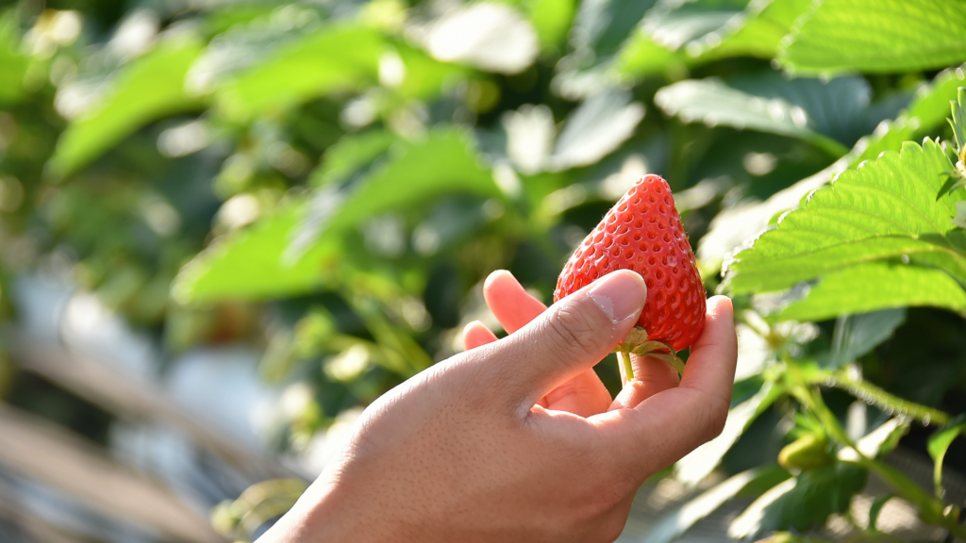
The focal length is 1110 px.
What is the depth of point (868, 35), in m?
0.337
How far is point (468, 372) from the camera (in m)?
0.307
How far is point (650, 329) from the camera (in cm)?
31.9
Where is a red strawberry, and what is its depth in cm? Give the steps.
Position in the image: (648, 256)
Edges: (617, 202), (683, 347)
Size in pixels = sqrt((683 - 617)^2 + (347 - 202)^2) = 159 px
Real size: about 4.6 cm
Depth = focal length * real size / size in pixels = 1110 * 4.6 / 159 = 32.1 cm
